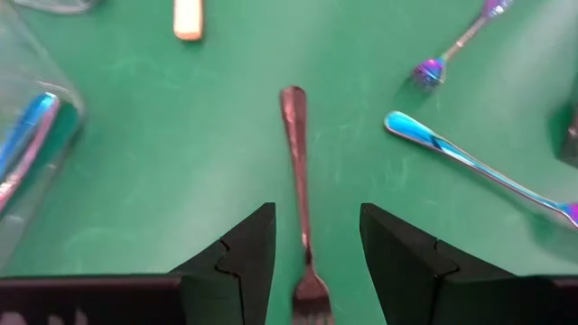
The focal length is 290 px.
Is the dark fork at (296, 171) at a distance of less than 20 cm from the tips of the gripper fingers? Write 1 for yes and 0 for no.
1
